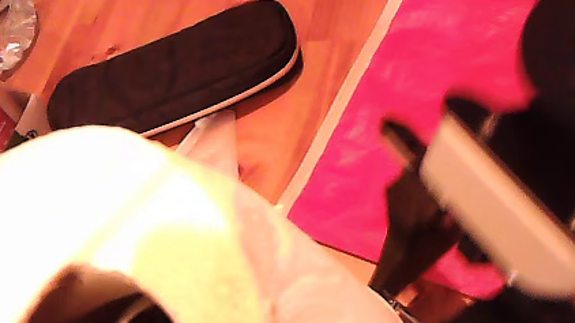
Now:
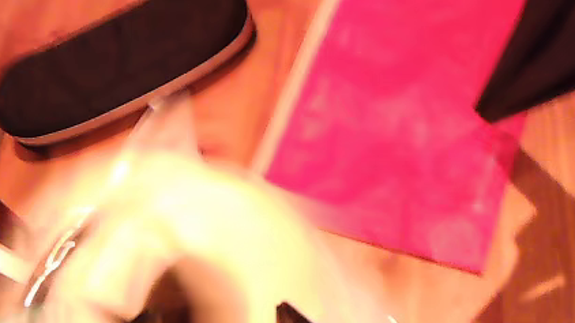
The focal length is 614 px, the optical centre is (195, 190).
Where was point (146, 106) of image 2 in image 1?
[192, 124]
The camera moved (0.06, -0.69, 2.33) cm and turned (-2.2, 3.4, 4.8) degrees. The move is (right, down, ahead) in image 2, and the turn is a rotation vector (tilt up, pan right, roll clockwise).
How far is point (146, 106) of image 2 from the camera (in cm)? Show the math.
In image 1: (192, 124)
Lens distortion: small
Without the rotation = (192, 124) rotated by (2.2, -3.4, -4.8) degrees = (149, 102)
Disparity in y = 102 - 106 = -4 px, too small to triangulate
Estimated depth ≈ 53.5 cm
